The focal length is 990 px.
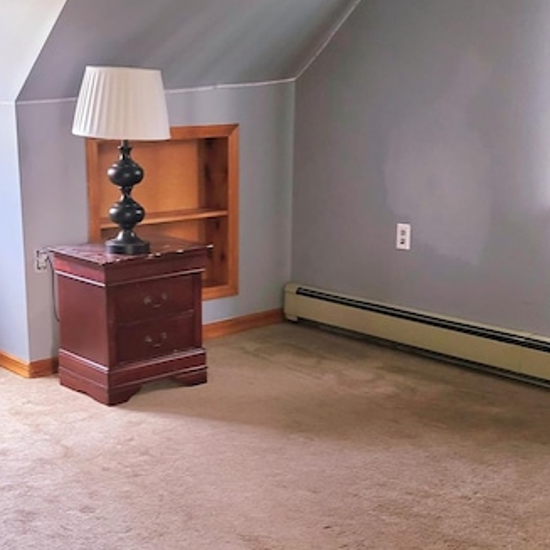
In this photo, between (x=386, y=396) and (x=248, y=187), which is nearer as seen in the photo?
(x=386, y=396)

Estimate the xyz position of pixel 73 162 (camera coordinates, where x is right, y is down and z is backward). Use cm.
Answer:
(-84, -47, -415)

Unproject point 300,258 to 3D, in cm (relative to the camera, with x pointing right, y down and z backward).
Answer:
(12, -8, -505)

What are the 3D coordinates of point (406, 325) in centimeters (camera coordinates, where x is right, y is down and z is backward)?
(59, 23, -453)

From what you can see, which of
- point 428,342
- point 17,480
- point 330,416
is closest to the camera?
point 17,480

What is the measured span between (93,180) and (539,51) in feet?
6.05

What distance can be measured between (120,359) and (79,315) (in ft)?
0.84

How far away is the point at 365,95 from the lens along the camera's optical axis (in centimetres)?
464

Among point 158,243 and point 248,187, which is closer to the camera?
point 158,243

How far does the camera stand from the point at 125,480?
10.0 feet

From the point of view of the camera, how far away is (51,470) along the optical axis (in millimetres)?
3122

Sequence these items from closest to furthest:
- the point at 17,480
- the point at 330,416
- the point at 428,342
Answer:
1. the point at 17,480
2. the point at 330,416
3. the point at 428,342

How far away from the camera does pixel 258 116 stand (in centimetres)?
482

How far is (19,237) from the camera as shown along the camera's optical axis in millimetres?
4035

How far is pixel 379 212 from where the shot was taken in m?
4.65

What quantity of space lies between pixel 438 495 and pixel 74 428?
1.32m

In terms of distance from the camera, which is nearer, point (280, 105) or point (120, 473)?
point (120, 473)

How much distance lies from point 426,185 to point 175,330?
131cm

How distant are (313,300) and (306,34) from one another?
48.8 inches

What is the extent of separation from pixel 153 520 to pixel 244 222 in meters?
2.28

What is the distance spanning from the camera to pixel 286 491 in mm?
2998

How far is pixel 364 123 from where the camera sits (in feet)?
15.3

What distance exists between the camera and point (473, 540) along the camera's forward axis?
2.71 metres
